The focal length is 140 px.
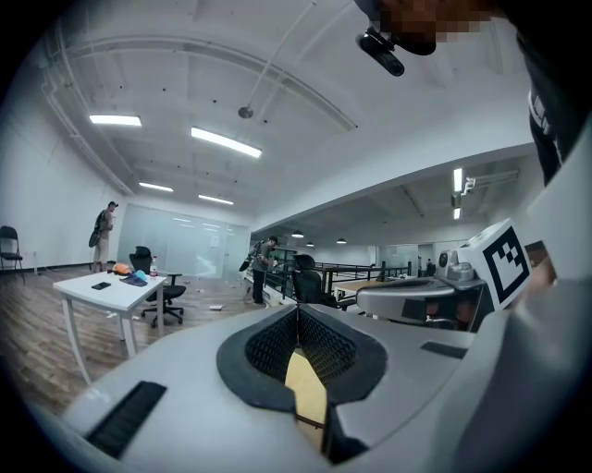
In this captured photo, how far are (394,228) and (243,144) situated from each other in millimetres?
6256

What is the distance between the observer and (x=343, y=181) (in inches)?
83.28

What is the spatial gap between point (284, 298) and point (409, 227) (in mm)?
5799

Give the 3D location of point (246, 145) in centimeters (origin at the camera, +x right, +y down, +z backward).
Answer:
(-81.6, -147.5, -194.6)

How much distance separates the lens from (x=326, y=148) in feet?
8.32

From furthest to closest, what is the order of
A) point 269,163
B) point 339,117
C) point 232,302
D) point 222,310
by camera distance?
point 269,163, point 232,302, point 222,310, point 339,117

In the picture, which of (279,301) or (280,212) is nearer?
(279,301)

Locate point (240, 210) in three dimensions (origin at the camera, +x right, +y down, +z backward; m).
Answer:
(-2.413, -1.146, -5.707)

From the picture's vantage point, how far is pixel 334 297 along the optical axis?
1.54 metres

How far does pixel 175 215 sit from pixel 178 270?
2.03 metres

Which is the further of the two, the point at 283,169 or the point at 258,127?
the point at 283,169

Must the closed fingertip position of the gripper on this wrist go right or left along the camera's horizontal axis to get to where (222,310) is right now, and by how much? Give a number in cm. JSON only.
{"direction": "left", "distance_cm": 139.2}

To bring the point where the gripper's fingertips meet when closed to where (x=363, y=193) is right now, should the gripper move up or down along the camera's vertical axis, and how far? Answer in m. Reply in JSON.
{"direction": "up", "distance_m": 0.701}

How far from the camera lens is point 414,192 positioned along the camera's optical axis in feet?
11.89

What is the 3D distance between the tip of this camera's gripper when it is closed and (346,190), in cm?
222.3

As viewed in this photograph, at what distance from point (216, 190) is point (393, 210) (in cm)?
716.6

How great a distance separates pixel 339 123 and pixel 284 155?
166.1 centimetres

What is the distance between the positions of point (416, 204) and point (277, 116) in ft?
17.82

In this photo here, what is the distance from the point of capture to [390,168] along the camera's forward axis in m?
1.49

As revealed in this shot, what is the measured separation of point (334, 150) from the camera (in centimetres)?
236.1

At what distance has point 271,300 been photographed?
2881mm

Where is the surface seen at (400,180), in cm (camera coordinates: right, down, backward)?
(129.0, -70.8, -145.6)

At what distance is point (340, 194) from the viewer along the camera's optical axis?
2.14 meters

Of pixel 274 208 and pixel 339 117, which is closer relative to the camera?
pixel 339 117

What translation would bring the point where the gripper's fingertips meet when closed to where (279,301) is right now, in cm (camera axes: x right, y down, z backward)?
(-40.5, 143.2, -289.9)

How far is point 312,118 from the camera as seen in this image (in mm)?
2135

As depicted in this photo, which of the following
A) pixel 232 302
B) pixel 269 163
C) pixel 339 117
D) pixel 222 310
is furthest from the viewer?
pixel 269 163
